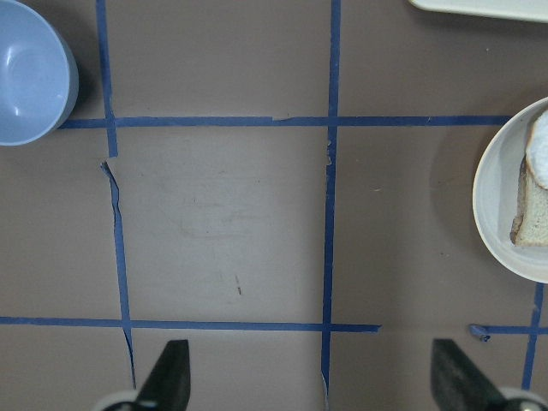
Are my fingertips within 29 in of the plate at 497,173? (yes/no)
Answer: yes
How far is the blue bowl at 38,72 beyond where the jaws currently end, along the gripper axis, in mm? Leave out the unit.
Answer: 274
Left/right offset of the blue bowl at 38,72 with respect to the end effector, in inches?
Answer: 10 left
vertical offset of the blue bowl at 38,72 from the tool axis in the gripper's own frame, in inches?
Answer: 7 up
